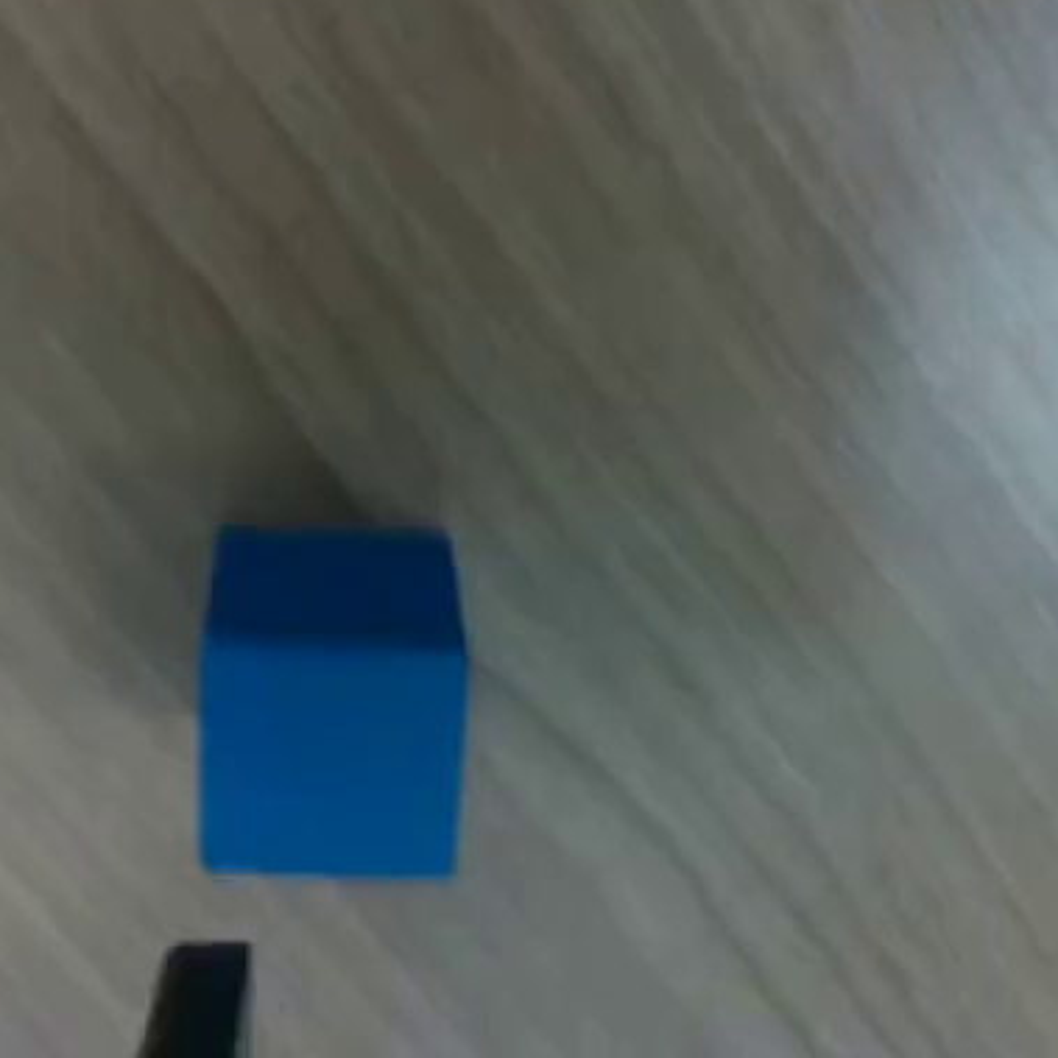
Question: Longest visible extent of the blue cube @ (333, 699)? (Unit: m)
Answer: 0.035 m.

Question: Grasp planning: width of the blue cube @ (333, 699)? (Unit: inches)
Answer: 1.0 in.

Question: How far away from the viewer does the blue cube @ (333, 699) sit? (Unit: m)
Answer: 0.159 m.

